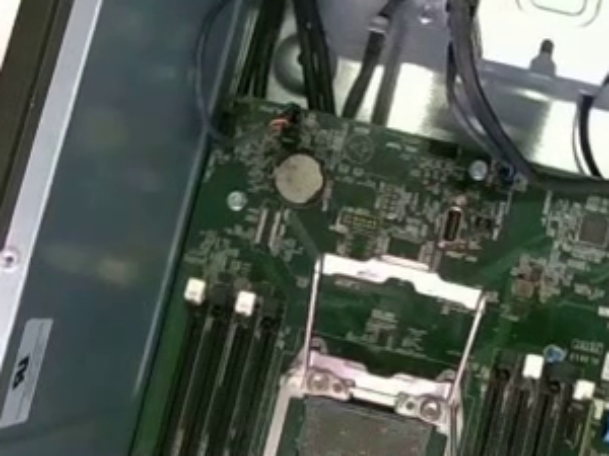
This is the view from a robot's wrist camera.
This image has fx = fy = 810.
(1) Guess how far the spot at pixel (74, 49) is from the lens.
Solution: Somewhere near 19.5 centimeters.
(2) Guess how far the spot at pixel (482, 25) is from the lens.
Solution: Somewhere near 25.4 centimeters.
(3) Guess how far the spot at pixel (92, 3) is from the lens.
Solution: Somewhere near 19.6 centimeters.
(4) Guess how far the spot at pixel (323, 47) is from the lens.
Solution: Somewhere near 35.5 centimeters.
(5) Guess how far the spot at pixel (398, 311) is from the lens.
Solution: Somewhere near 32.6 centimeters.
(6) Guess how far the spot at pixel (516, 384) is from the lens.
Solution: Somewhere near 31.2 centimeters.
